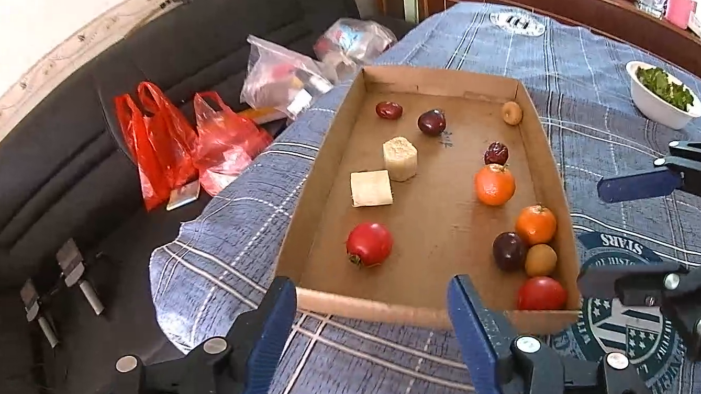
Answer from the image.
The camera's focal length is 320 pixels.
Query: Which way do you tap the lone tomato at (369,244), left or right in this view, to close the gap between it and the red date?
Result: Right
Query: In a mirror-image copy of this picture, where would the red date be relative to the lone tomato at (369,244): left or right?
Result: Left
Query: To centre the small tan fruit at (511,112) in a zoomed-in view, which direction should the view window pan, left or right?
Result: Right
